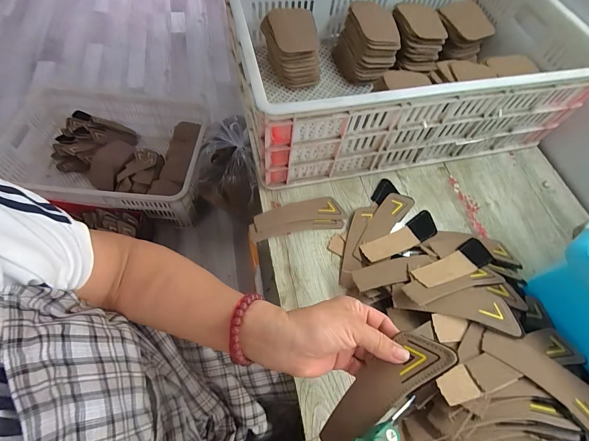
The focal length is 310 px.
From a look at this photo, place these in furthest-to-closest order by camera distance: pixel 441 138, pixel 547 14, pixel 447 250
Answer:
pixel 547 14 > pixel 441 138 > pixel 447 250

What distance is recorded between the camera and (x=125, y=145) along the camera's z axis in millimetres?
1178

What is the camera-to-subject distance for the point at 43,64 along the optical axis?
168.3 cm

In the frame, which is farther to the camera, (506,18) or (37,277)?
(506,18)

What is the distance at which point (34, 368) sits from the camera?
175mm

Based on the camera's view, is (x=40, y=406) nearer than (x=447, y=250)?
Yes

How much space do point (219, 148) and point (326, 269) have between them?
64.8 centimetres

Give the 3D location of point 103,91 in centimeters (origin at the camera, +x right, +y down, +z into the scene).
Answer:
(-75.2, -51.2, 121.2)

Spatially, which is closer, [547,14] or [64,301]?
[64,301]

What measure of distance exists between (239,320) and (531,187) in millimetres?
635

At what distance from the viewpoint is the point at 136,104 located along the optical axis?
1224 millimetres

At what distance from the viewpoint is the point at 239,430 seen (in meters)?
0.423

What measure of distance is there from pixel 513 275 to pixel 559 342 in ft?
0.380

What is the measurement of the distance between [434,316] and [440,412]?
11.1 centimetres

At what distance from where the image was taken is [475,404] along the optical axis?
1.171 feet

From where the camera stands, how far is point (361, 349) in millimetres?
317

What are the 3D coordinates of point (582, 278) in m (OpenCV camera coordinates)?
(0.349, 0.071, 0.372)

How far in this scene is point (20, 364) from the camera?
0.171 meters

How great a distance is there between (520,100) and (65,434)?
69.0 centimetres

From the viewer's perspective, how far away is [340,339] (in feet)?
0.866

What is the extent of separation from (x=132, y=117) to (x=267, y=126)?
3.656 ft

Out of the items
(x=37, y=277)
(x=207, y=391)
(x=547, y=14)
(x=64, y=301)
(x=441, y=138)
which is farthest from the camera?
(x=547, y=14)

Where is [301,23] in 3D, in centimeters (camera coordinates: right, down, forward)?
(1.5, -42.2, 65.7)
